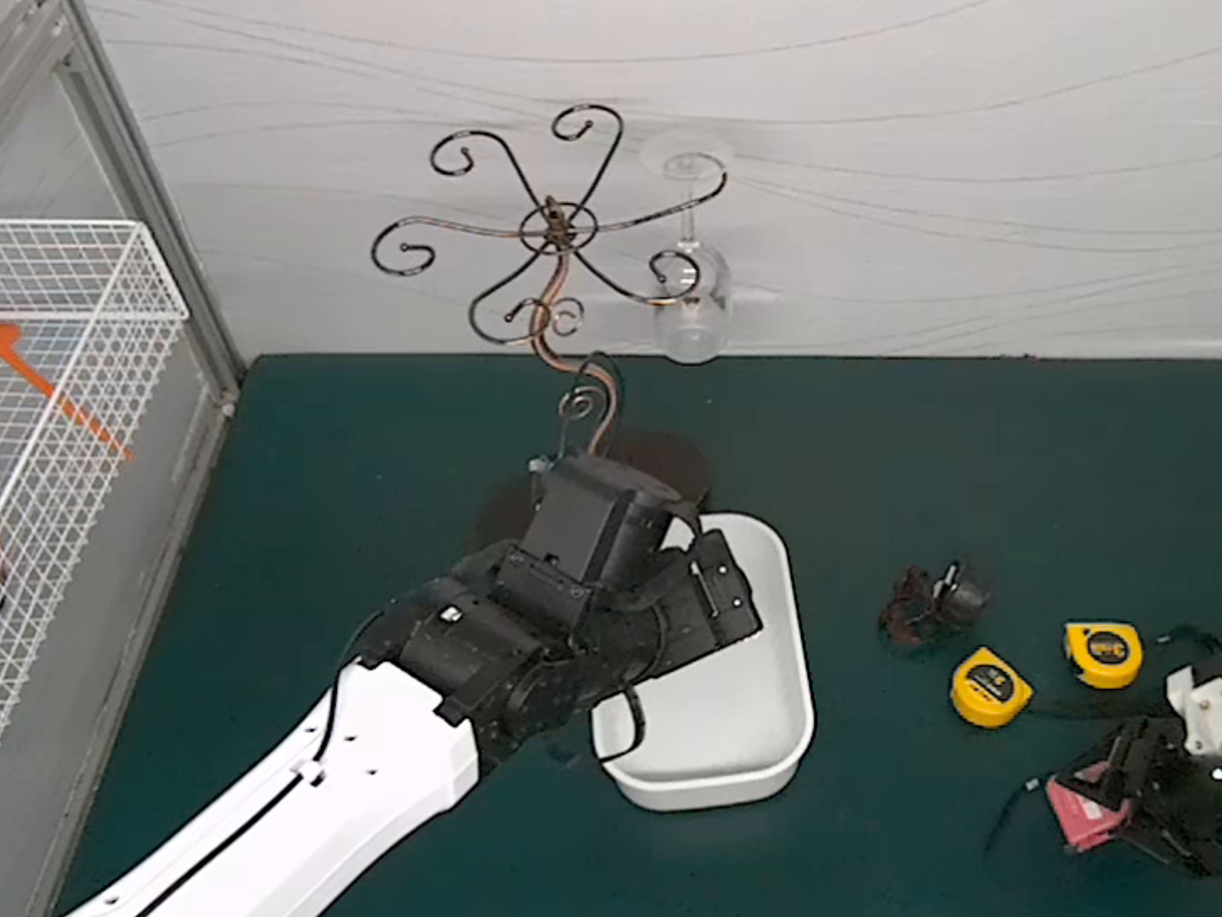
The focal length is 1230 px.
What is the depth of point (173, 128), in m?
1.04
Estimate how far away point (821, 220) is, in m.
1.14
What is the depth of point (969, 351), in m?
1.27
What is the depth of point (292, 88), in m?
1.01
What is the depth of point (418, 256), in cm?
85.0
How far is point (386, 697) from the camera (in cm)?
51.8
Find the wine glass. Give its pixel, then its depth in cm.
(695, 308), 98.1 cm
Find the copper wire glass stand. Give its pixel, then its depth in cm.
(564, 235), 88.3 cm
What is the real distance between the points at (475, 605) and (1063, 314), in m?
0.82
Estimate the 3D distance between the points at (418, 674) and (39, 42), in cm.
68.3
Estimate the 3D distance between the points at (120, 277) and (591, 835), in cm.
49.3
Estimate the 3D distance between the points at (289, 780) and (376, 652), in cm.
6.9
